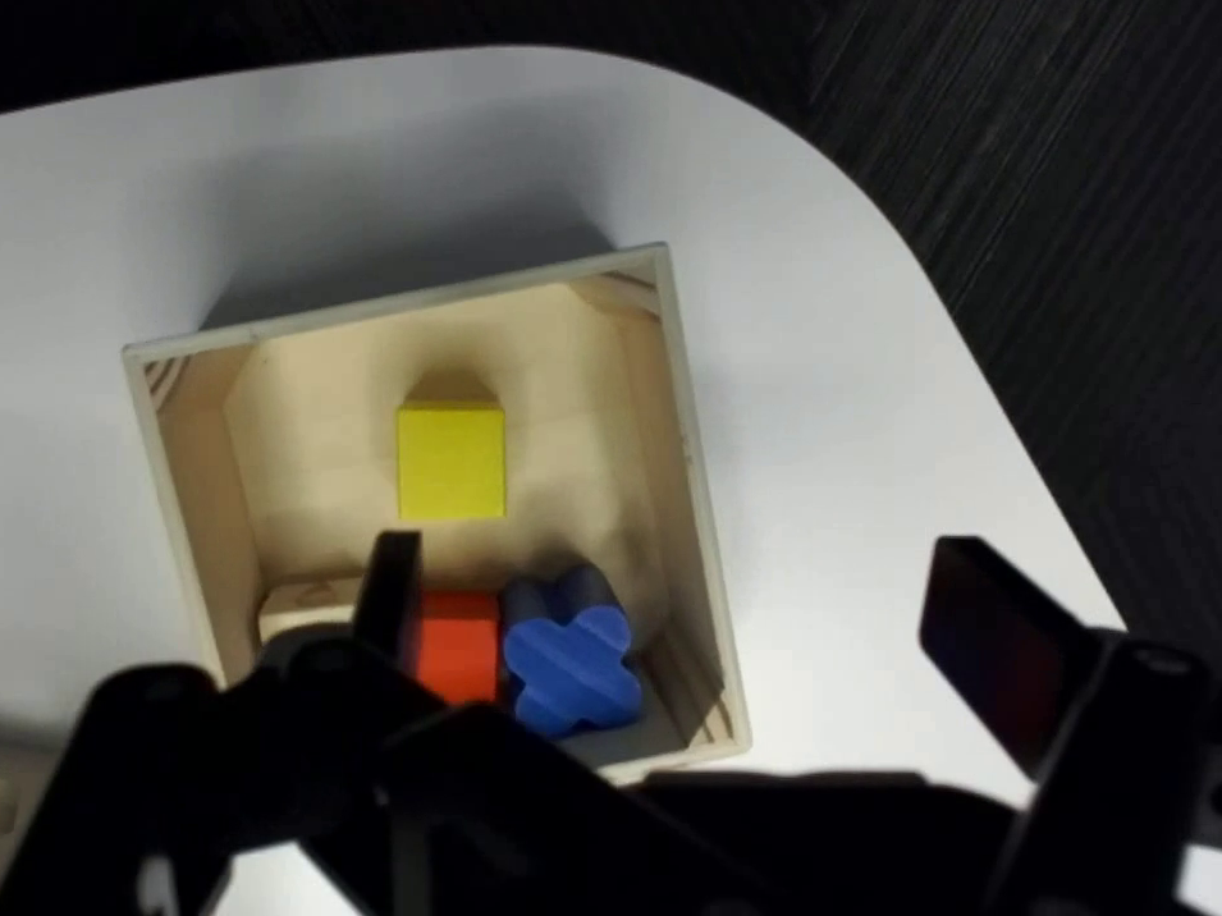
1. Tell me how wide the yellow cube located at x=451, y=463 is. (in millimeters) Number only.
30
2. What is the depth value of the red block located at x=460, y=647? (in millimeters) Number only.
266
